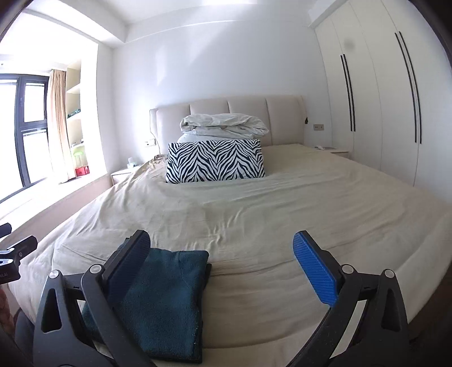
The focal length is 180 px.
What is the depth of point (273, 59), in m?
1.96
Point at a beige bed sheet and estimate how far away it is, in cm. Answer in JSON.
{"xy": [262, 308], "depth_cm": 25.9}
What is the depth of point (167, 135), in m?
2.02
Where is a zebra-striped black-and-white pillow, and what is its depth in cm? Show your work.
Location: (211, 159)
Opposite edges: (167, 163), (262, 157)
Apparent size = sqrt((262 - 167)^2 + (163 - 157)^2) = 95 px
Physical size ≈ 63.0 cm
Depth = focal length * physical size / apparent size = 180 * 63.0 / 95 = 119.4 cm
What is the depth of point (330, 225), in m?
0.48
